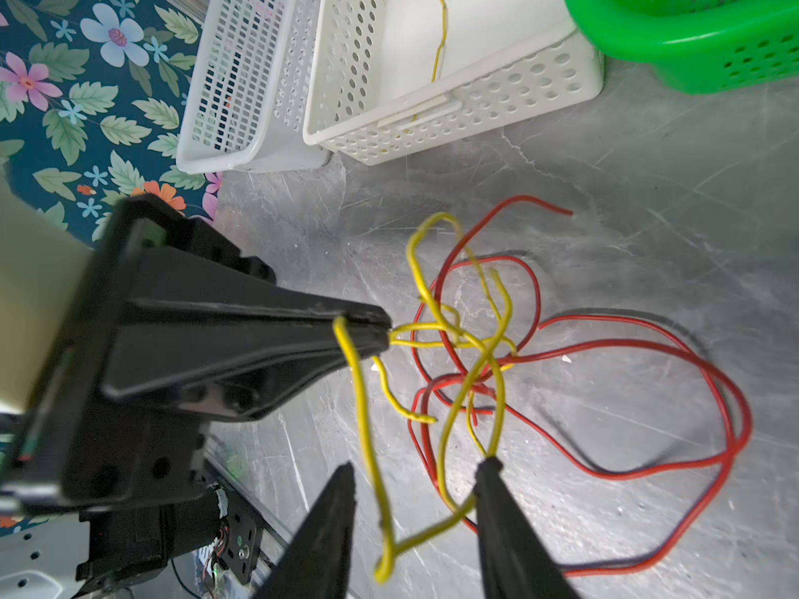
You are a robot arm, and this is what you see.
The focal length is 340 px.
Horizontal and vertical move so the jaws point at the green basket at (714, 46)? A rough figure will do.
Answer: 12 centimetres to the right and 11 centimetres up
How much does the wrist need to advance for the fingertips to be even with the white basket at (521, 65)? A rough figure will do.
Answer: 18 centimetres
how far left or right do the fingers have to go to be in line with the white basket at (521, 65)
A rough figure will do.
Answer: 7 centimetres to the right
Estimate how far from the lens the green basket at (714, 46) is. A rough figure will do.
Answer: 13 centimetres
